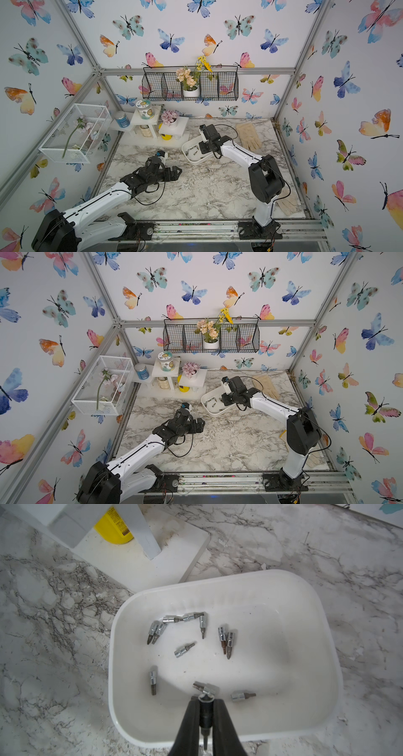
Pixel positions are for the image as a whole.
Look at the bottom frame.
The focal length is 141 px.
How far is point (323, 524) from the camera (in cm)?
24.6
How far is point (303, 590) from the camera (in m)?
0.17
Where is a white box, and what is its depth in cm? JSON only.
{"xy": [283, 645], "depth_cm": 20.9}
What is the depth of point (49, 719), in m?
0.22
